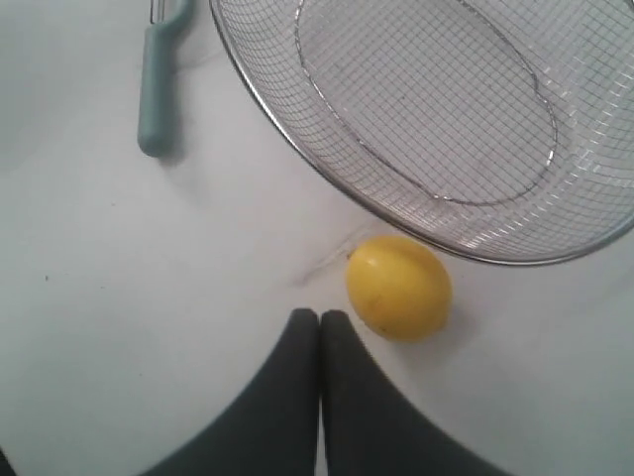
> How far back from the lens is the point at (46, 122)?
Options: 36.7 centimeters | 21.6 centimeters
36.7 centimeters
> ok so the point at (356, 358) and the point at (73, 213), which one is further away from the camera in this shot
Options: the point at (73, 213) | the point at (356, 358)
the point at (73, 213)
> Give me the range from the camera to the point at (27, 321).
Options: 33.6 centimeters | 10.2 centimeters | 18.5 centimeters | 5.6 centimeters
33.6 centimeters
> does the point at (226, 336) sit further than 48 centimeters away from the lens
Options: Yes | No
No
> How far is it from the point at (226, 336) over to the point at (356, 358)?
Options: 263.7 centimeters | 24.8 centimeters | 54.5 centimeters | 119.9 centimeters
24.8 centimeters
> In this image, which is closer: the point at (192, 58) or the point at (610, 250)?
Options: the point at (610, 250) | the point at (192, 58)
the point at (610, 250)
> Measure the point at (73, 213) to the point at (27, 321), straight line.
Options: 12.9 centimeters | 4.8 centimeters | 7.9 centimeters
7.9 centimeters
